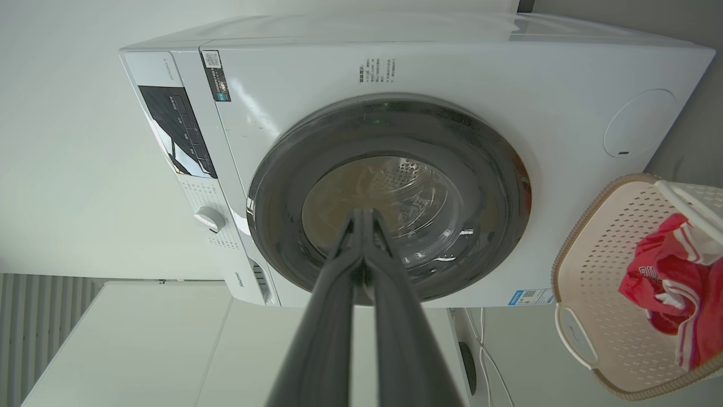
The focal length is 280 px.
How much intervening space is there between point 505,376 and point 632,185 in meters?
0.952

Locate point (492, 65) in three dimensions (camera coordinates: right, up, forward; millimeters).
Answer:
(176, 180, 364)

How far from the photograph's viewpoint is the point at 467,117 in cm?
36.4

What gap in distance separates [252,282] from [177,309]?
1.123 meters

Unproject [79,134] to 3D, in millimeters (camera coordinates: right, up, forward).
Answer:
(-1166, 280, 1116)

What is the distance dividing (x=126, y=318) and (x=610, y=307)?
6.415 ft

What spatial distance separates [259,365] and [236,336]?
203 mm

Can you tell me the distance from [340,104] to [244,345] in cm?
128.7

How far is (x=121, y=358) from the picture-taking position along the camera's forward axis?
1.216 m

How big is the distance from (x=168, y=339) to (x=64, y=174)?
915 mm

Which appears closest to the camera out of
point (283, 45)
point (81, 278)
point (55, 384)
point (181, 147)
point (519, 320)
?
point (283, 45)

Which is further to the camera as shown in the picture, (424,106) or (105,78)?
(105,78)

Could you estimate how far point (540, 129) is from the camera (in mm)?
419

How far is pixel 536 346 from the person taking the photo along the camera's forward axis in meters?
0.837

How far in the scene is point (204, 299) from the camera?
151.7cm

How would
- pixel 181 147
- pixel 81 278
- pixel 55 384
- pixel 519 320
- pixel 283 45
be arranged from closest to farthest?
pixel 283 45 → pixel 181 147 → pixel 519 320 → pixel 55 384 → pixel 81 278

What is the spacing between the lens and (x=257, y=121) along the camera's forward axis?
0.416m

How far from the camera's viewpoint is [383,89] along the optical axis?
38.5 centimetres

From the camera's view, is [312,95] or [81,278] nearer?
[312,95]

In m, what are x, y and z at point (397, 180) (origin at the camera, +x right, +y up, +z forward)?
(0.073, 0.040, 0.531)

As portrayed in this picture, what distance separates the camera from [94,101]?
1.032m

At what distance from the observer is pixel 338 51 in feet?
1.164

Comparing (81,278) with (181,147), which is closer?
(181,147)
